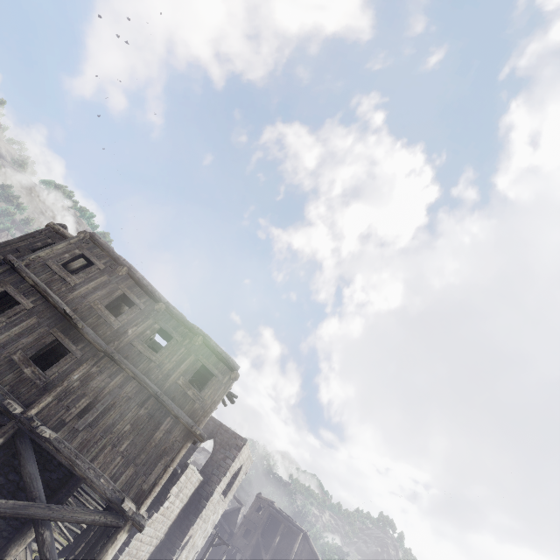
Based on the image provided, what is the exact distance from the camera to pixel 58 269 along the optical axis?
35.6 ft

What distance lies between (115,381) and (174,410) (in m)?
2.38

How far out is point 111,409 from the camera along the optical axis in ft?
31.8

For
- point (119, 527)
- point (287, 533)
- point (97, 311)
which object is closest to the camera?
point (119, 527)

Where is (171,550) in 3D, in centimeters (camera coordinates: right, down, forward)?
(-818, 2033, 2102)

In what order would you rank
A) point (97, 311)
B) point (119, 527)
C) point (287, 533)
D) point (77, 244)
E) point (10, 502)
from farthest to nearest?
point (287, 533), point (77, 244), point (97, 311), point (119, 527), point (10, 502)

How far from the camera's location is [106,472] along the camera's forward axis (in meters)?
8.95

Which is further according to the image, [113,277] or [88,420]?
[113,277]

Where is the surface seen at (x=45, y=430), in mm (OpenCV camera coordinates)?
(-6942, 4434, 8273)

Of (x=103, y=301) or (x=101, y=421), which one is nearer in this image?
(x=101, y=421)

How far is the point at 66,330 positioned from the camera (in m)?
10.2

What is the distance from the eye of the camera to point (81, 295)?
10906 millimetres

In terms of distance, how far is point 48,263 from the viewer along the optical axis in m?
10.8

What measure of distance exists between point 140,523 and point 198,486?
17.9 metres

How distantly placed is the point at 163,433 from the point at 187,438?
3.02 feet

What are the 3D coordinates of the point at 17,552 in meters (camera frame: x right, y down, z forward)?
(-8.19, 8.49, 8.72)

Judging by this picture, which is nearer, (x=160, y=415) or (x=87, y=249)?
(x=160, y=415)

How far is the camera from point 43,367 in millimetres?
14742

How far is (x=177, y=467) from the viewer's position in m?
20.8

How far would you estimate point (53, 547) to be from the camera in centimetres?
786

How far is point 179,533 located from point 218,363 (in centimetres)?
1931

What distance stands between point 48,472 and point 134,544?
13.3 m

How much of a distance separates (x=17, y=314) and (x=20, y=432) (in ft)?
12.5
